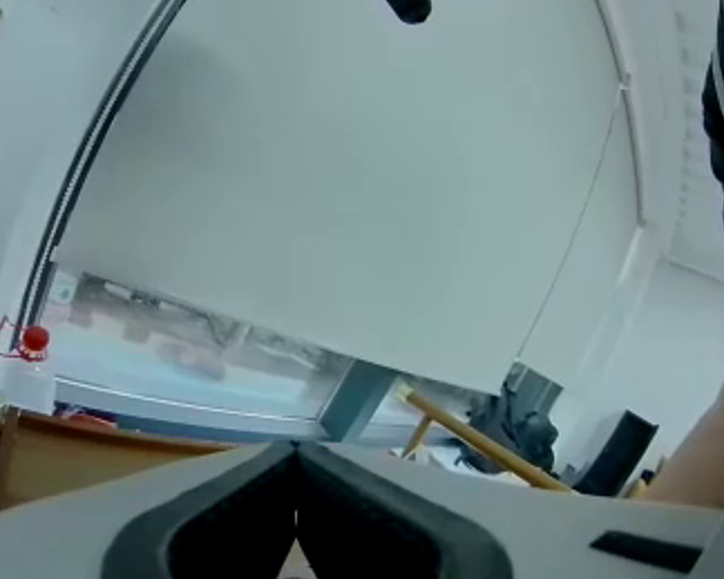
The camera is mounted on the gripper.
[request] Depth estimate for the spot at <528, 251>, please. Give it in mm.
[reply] The camera is 1257 millimetres from the spot at <528, 251>.
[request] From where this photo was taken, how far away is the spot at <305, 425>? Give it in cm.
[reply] About 101 centimetres.
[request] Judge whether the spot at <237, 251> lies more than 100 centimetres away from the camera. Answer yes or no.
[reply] No.
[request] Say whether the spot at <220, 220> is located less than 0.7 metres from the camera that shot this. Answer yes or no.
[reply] Yes.
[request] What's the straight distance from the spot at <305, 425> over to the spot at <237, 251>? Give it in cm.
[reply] About 68 centimetres apart.
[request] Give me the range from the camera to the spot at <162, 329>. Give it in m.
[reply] It's roughly 0.77 metres from the lens.
